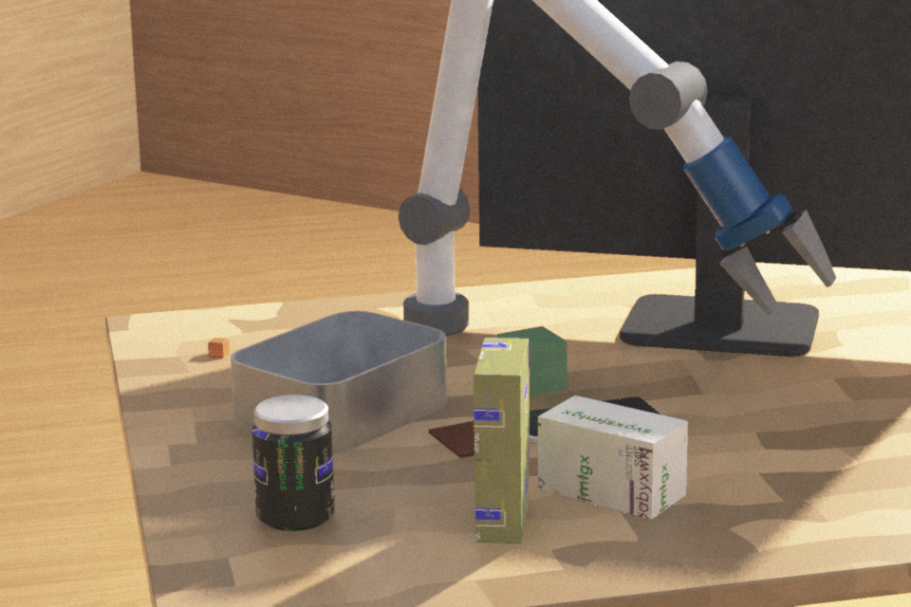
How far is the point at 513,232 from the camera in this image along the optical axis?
2396 millimetres

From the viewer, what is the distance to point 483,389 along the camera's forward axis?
1.77m

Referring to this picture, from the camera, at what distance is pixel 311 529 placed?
185.5cm

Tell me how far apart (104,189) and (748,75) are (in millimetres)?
3673

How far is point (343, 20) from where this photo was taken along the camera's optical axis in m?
5.35

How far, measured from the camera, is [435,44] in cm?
521.9

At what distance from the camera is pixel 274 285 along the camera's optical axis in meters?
4.83

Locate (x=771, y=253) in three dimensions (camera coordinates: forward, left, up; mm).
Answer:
(2326, -364, 58)

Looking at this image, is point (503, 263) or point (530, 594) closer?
point (530, 594)

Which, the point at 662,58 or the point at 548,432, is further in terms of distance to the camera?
the point at 662,58

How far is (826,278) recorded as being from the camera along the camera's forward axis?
2.10m

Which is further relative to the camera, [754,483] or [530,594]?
[754,483]

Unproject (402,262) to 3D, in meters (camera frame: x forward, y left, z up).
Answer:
(4.990, 0.131, 0.102)

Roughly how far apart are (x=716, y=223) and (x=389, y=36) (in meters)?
3.08

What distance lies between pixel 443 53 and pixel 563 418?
0.54 meters

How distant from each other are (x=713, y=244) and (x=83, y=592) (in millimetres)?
1436

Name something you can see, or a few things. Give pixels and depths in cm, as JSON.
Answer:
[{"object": "box", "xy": [501, 440], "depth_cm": 178.9}]

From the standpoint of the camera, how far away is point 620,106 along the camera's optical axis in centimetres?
231.6
